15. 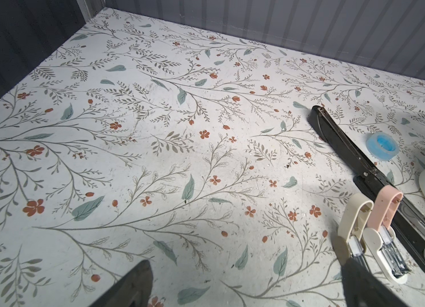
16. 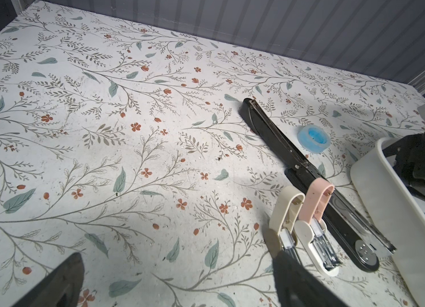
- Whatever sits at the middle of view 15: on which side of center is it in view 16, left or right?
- left
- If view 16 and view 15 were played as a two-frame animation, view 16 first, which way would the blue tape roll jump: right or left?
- right
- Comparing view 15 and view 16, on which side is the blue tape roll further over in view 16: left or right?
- left
